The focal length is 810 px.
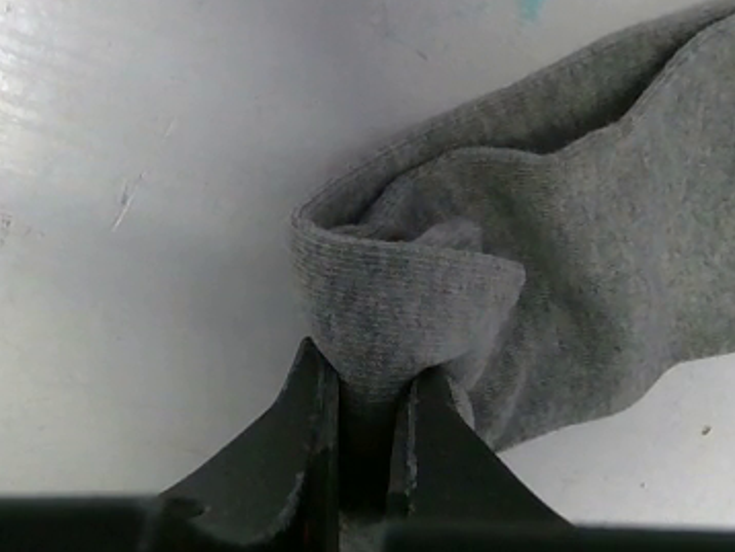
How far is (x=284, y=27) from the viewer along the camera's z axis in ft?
0.45

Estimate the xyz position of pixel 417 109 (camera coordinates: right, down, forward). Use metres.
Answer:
(0.009, -0.031, 0.148)

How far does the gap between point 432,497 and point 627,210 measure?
3.93 inches

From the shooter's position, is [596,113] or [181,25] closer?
[181,25]

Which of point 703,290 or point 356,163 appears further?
point 703,290

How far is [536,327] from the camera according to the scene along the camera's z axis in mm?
171

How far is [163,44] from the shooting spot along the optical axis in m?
0.13

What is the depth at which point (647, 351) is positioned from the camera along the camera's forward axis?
0.18m

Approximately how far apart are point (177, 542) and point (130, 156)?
0.11 m

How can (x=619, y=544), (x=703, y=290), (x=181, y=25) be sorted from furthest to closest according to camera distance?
1. (x=703, y=290)
2. (x=181, y=25)
3. (x=619, y=544)

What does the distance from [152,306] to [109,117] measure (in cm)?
3.8

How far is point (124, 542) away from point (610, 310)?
14.8 cm

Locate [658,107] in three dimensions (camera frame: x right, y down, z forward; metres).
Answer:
(0.056, -0.033, 0.152)

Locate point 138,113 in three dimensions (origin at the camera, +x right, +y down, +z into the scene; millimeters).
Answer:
(-38, -27, 138)

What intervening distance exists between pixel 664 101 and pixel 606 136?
0.01 m

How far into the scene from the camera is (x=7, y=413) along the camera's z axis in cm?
16.1

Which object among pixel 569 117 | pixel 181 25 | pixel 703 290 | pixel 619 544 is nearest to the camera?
pixel 619 544

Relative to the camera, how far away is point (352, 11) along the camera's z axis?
137 mm

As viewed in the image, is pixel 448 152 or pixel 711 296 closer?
pixel 448 152

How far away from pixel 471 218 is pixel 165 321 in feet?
0.21

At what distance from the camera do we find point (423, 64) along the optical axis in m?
0.14

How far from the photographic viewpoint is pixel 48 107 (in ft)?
0.44

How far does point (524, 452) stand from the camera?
0.20 meters
